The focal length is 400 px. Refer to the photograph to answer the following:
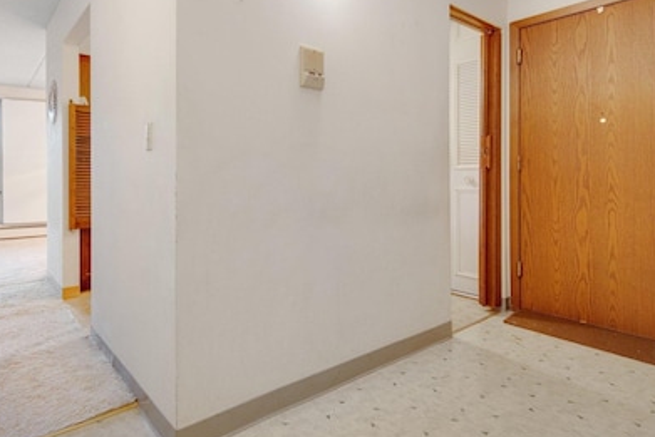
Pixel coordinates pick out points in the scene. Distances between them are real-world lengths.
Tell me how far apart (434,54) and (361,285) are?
4.85 ft

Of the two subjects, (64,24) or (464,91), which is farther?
(464,91)

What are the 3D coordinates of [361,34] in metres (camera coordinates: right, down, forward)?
(0.15, -0.96, 2.05)

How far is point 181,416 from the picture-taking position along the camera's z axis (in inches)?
58.6

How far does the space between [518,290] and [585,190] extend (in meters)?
0.87

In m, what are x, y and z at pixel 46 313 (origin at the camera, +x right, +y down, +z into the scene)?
(-2.10, 0.72, 2.72)

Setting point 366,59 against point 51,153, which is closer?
point 366,59

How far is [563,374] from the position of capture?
2487 millimetres

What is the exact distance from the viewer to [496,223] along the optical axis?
3.40 m

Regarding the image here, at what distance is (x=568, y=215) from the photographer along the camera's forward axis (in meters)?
3.19

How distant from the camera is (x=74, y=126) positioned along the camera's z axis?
2.91 metres

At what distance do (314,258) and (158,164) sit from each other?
832mm

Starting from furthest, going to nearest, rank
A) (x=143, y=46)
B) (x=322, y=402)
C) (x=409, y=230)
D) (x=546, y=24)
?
(x=546, y=24), (x=409, y=230), (x=322, y=402), (x=143, y=46)

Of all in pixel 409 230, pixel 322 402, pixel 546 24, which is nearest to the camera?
pixel 322 402

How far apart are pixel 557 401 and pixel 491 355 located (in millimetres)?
457

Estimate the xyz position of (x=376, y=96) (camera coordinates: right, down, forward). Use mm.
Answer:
(232, -662, 2168)

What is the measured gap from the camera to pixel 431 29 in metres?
2.51

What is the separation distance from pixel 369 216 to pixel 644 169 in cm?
184

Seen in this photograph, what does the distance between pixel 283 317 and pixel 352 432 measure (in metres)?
0.51

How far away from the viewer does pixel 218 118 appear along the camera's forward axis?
146 centimetres

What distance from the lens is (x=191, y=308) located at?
4.82 feet

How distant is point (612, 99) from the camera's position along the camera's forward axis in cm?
294

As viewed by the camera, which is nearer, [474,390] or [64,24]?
[474,390]
